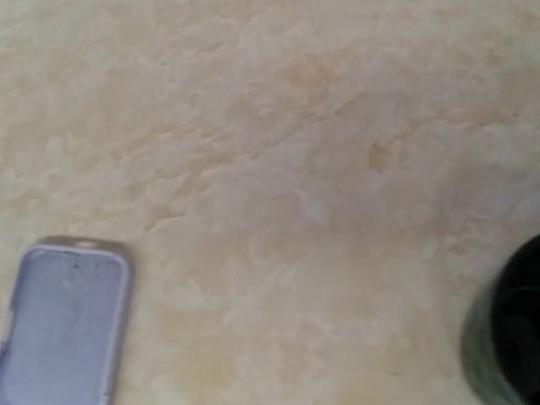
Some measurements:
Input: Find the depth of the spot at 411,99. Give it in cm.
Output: 34.5 cm.
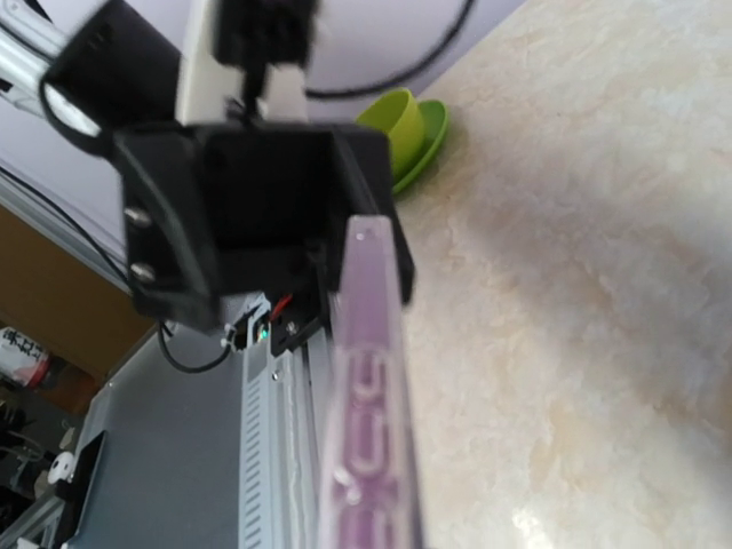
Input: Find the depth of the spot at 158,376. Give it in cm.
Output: 75.4 cm.
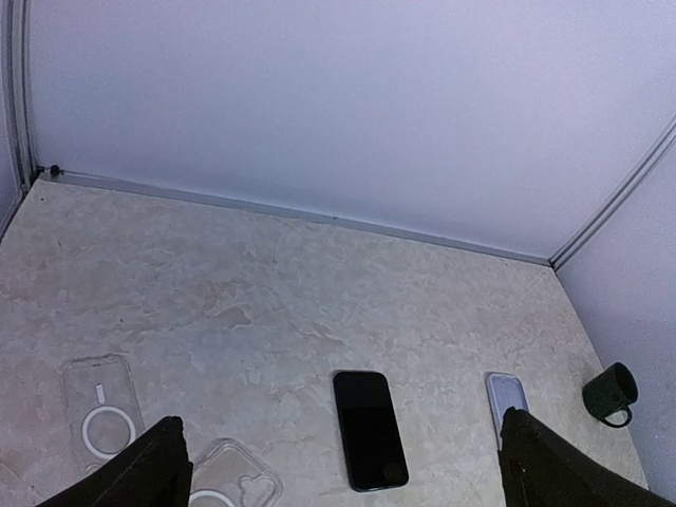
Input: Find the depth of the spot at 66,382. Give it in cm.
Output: 29.3 cm.
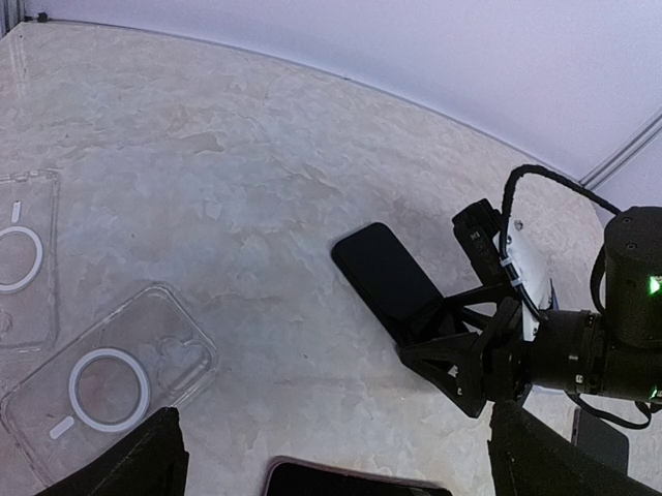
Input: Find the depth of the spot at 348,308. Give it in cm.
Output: 29.5 cm.
